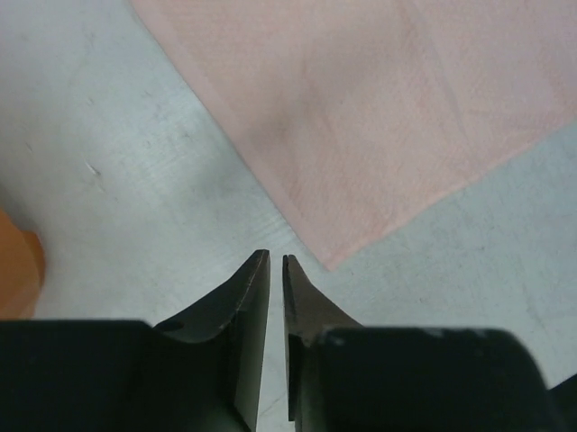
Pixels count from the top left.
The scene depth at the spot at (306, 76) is 9.8 inches.
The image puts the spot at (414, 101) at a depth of 10.4 inches.
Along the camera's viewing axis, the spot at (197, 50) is 9.2 inches out.
